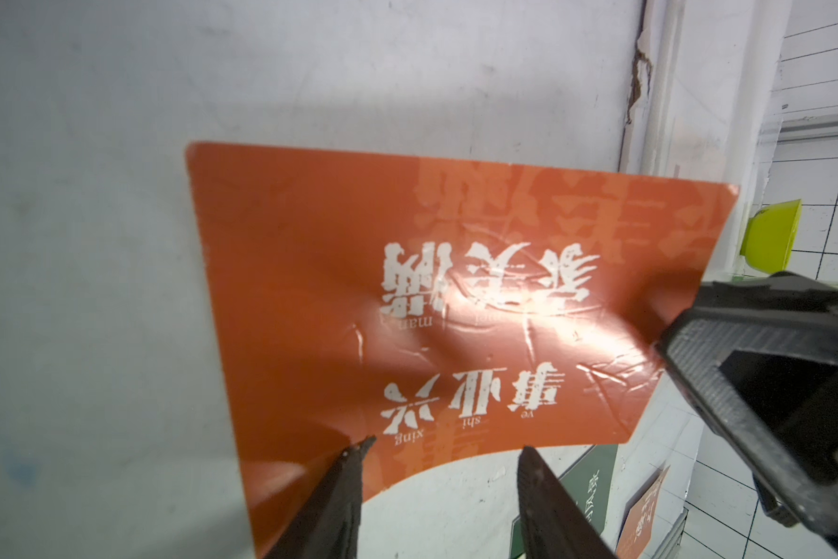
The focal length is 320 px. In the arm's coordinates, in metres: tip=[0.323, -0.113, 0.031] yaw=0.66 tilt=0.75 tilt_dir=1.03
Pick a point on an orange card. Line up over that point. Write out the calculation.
Orange card: pixel (444, 305)
Spot straight below the gripper: (411, 445)
Gap right in the picture ≈ 0.004 m
Gap up in the picture ≈ 0.045 m
Picture right, in the arm's axes = (cos(yaw), sin(yaw)) = (cos(0.66), sin(0.66)) = (0.790, 0.613)
Picture up, in the arm's axes = (-sin(yaw), cos(yaw)) = (-0.613, 0.790)
Move = gap right * picture right + gap up * picture up = 0.004 * (0.790, 0.613) + 0.045 * (-0.613, 0.790) = (-0.024, 0.038) m
New position = tip + move = (0.323, -0.113) + (-0.024, 0.038) = (0.299, -0.075) m
Distance to move = sqrt((-0.024)^2 + 0.038^2) = 0.045 m
Already lined up (within 0.02 m)? 0.045 >= 0.02, so no
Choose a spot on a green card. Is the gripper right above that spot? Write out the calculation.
Green card: pixel (585, 481)
Spot straight below the gripper: (411, 445)
Gap right in the picture ≈ 0.164 m
Gap up in the picture ≈ -0.117 m
Picture right, in the arm's axes = (cos(yaw), sin(yaw)) = (cos(0.66), sin(0.66)) = (0.790, 0.613)
Picture up, in the arm's axes = (-sin(yaw), cos(yaw)) = (-0.613, 0.790)
Move = gap right * picture right + gap up * picture up = 0.164 * (0.790, 0.613) + (-0.117) * (-0.613, 0.790) = (0.201, 0.008) m
New position = tip + move = (0.323, -0.113) + (0.201, 0.008) = (0.524, -0.105) m
Distance to move = sqrt(0.201^2 + 0.008^2) = 0.201 m
Lined up (within 0.02 m)? 0.201 >= 0.02, so no
